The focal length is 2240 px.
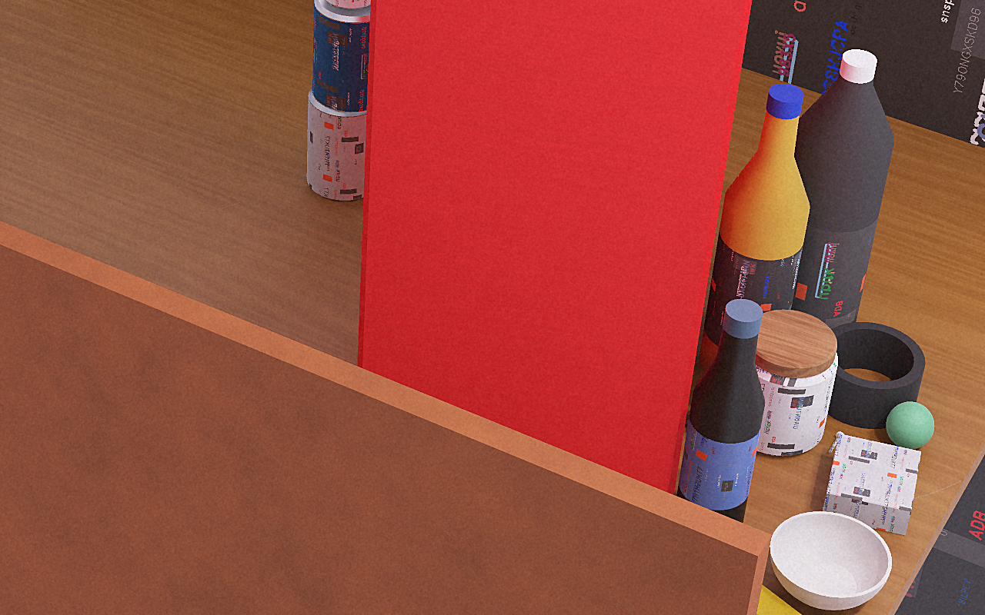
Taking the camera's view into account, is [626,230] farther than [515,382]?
No

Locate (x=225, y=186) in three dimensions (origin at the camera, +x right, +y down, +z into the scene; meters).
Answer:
(-0.270, -0.123, 2.274)

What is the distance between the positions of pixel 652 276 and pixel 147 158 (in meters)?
0.729

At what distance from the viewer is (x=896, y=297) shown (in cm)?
220.0

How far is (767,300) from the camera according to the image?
201.1cm

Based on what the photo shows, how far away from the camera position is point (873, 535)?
1.879m

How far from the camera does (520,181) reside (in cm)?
173.6

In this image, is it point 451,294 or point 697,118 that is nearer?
point 697,118

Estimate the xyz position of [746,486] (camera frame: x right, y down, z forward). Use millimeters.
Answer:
(213, 150, 1884)

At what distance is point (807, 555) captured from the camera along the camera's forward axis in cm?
189.7

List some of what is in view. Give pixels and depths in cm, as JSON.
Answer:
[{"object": "box", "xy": [873, 483], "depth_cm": 194.0}, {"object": "bowl", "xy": [829, 560], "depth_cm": 189.8}]

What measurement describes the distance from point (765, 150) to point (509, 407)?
32.0 centimetres

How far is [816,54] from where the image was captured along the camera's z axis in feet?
8.075

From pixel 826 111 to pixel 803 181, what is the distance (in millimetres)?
69

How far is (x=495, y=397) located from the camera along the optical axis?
187.4 cm

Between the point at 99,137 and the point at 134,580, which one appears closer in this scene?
the point at 134,580

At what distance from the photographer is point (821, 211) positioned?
2004mm

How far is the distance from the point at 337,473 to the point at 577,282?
451mm
